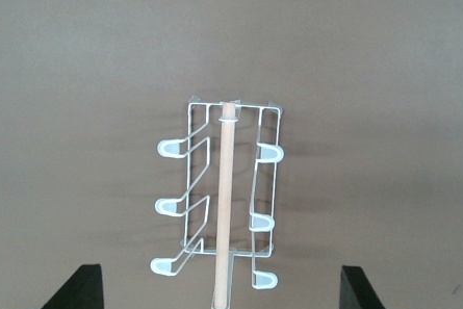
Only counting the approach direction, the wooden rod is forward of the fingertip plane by 25.8 centimetres.
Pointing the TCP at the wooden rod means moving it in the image up.
